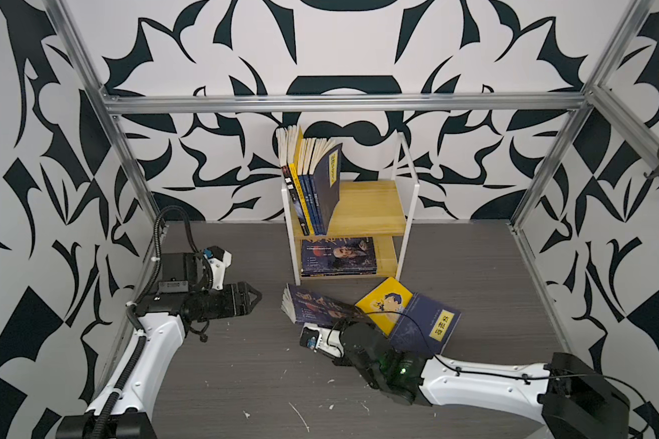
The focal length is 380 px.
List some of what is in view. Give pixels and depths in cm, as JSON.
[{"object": "large yellow book", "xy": [295, 165], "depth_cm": 78.9}, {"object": "blue book", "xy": [312, 159], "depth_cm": 82.0}, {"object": "black standing book on shelf", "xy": [285, 153], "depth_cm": 79.2}]
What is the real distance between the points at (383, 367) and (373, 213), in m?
0.472
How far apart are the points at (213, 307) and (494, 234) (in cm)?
95.5
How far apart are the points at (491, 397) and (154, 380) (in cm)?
45.3
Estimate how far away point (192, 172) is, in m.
1.142
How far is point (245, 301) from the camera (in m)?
0.758
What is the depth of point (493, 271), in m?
1.134
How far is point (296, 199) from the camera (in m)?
0.833
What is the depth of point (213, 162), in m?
1.117
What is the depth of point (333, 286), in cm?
106.5
